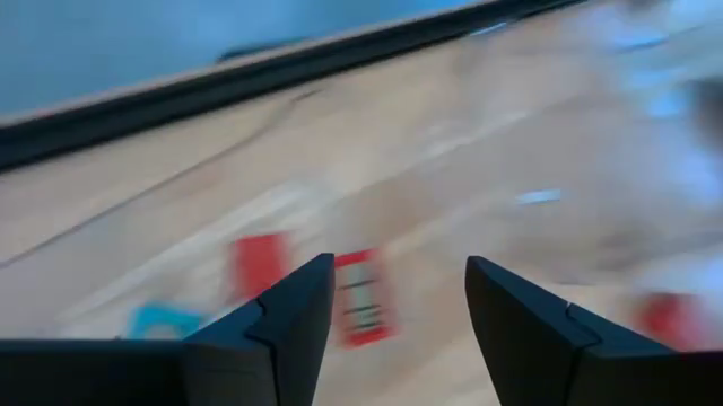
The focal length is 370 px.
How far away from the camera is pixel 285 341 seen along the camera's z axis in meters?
0.064

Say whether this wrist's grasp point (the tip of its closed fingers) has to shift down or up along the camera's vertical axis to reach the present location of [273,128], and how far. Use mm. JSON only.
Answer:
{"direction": "up", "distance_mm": 82}

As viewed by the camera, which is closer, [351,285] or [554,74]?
[351,285]

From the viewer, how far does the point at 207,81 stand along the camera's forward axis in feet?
0.877

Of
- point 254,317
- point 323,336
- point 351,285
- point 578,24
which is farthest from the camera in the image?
point 578,24

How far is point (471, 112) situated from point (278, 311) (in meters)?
0.334

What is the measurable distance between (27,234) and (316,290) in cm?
23.9

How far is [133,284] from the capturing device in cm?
23.2

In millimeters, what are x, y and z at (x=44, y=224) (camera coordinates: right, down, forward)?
(-199, 11, 225)

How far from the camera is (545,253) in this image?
344 mm

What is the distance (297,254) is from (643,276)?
1.175ft

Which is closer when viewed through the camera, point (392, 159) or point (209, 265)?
point (209, 265)

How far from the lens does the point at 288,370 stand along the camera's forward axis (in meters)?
0.066

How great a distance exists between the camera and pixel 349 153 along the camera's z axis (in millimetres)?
305

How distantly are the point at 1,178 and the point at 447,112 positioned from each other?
33.6cm

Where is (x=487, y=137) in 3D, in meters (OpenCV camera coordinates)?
(0.120, -0.069, 0.358)

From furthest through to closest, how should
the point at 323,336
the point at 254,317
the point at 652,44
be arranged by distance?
the point at 652,44, the point at 323,336, the point at 254,317

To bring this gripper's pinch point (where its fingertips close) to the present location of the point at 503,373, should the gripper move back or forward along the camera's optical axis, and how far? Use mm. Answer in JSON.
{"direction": "back", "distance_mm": 28}

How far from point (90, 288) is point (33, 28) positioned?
0.625 ft

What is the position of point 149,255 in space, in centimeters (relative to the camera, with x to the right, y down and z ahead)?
(-14.1, 3.2, 23.9)

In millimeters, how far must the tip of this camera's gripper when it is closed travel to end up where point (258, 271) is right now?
156

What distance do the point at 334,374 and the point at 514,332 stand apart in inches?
8.16

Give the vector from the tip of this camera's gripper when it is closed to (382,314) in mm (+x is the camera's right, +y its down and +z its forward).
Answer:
(3, 63, 170)

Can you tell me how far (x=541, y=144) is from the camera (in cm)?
37.9

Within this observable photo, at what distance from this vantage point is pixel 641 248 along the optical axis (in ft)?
1.266

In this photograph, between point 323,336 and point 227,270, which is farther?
point 227,270

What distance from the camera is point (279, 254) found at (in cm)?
26.1
